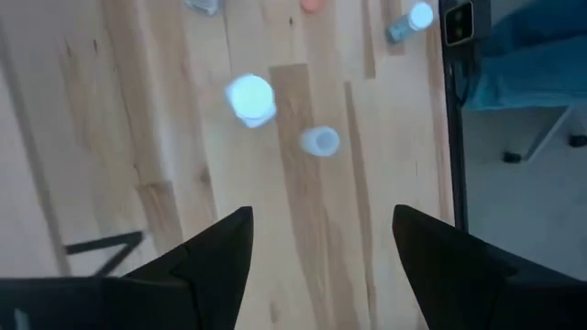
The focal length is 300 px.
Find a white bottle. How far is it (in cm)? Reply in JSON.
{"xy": [249, 91], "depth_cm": 27.0}
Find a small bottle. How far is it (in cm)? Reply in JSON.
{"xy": [416, 19], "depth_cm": 31.7}
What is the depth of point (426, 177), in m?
0.408
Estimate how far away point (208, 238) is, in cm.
7.8
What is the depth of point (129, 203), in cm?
33.9
